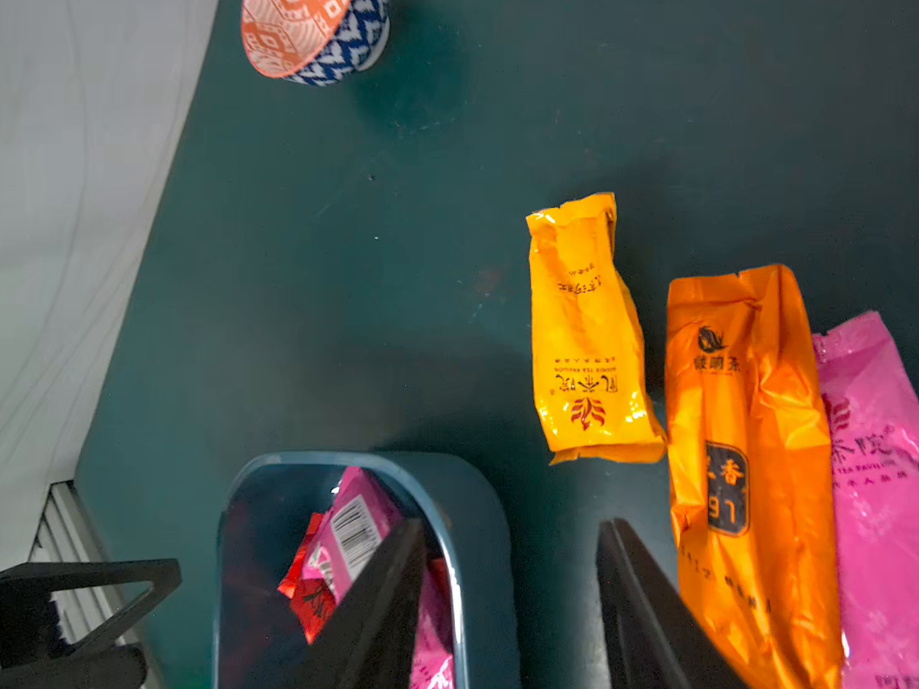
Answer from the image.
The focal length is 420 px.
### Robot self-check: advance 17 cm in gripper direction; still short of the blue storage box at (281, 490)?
no

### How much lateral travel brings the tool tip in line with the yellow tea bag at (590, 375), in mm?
The TCP must translate sideways to align with the yellow tea bag at (590, 375), by 43 mm to the right.

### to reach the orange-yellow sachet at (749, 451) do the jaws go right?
yes

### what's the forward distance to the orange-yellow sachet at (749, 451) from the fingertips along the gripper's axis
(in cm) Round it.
Ignoring sideways offset, the orange-yellow sachet at (749, 451) is ahead of the fingertips along the approach axis by 5 cm.

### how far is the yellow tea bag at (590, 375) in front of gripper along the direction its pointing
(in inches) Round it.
The yellow tea bag at (590, 375) lies ahead of the gripper tips, along the gripper axis, by 3 in.

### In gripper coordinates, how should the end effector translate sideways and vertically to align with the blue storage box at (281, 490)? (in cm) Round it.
The sideways and vertical offset from the gripper's axis to the blue storage box at (281, 490) is 12 cm to the left and 10 cm down.

